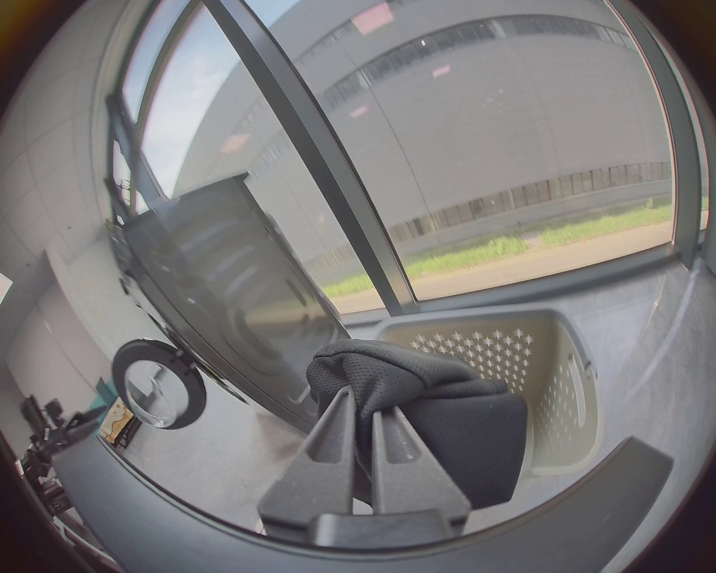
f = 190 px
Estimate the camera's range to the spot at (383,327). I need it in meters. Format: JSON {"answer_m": 0.416}
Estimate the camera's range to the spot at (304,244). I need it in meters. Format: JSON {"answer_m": 0.917}
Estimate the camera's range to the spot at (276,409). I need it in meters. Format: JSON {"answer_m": 0.425}
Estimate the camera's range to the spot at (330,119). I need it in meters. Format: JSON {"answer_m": 0.526}
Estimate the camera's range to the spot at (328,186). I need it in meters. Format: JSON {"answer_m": 0.549}
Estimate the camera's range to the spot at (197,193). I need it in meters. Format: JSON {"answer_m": 0.358}
